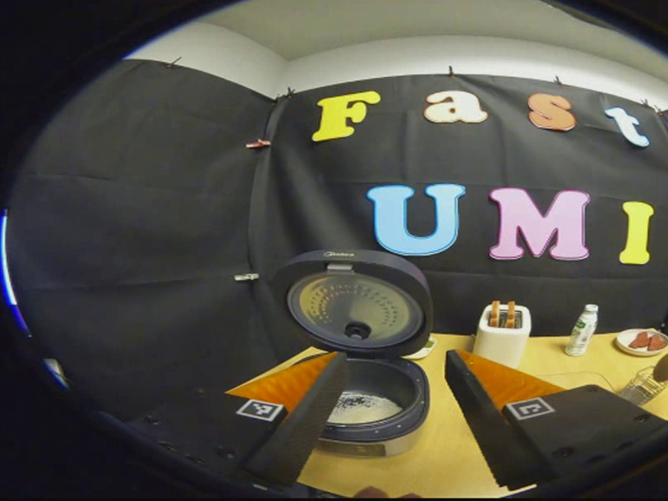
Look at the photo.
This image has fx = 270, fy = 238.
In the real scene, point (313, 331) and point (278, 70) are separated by 1579mm, point to point.
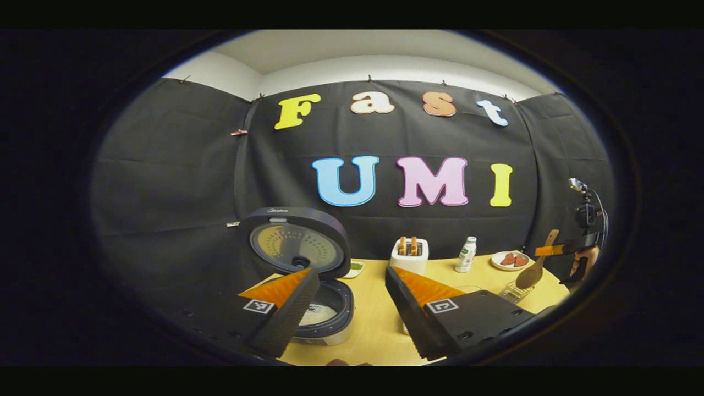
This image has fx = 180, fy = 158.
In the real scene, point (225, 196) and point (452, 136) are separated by 1348mm, point to point.
